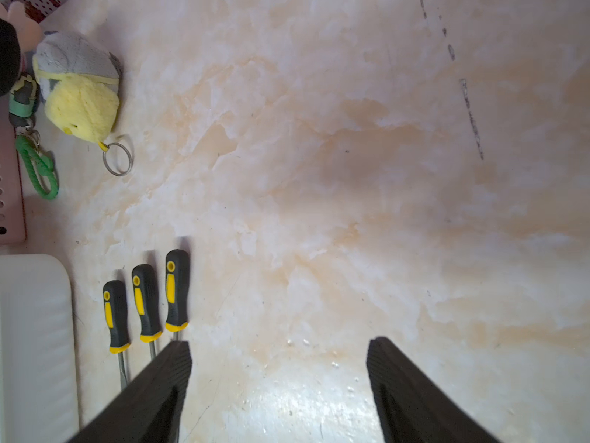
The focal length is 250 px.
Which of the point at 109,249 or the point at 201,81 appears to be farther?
the point at 109,249

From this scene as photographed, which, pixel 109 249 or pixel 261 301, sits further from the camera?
pixel 109 249

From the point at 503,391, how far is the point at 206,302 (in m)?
0.19

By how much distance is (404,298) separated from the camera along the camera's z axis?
0.15m

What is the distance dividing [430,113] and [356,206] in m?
0.06

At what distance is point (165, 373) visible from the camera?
7.6 centimetres

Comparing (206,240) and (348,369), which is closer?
(348,369)

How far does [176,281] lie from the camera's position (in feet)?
0.63

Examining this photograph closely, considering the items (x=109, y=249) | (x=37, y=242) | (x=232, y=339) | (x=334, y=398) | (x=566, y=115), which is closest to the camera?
(x=566, y=115)

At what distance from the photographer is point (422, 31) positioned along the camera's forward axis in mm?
149

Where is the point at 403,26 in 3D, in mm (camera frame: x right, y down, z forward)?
(64, -108, 152)

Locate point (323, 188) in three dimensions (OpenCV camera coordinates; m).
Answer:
(0.018, -0.021, 0.168)

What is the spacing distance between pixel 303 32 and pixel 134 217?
0.21m

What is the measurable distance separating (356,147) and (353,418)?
0.16 m

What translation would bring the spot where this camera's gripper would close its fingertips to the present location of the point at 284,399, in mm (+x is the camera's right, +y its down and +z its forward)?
(-1, 69, 82)

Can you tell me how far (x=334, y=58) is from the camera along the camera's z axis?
0.17 m

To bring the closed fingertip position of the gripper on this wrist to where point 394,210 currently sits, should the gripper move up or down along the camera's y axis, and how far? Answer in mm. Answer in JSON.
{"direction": "up", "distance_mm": 56}

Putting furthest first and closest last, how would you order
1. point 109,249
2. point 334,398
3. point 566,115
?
1. point 109,249
2. point 334,398
3. point 566,115

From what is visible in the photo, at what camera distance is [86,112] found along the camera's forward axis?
0.20m

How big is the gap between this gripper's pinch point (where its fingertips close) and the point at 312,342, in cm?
8.2

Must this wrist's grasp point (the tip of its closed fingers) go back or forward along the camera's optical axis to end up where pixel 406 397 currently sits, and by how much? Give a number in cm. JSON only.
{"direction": "back", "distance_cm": 2.2}

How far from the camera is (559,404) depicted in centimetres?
13.2

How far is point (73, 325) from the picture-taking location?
0.840ft

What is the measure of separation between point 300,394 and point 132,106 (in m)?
0.27

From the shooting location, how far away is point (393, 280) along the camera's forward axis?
0.15 metres

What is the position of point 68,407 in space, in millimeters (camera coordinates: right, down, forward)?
(-229, 175, 233)

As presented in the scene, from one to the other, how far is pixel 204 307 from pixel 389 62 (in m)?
0.21
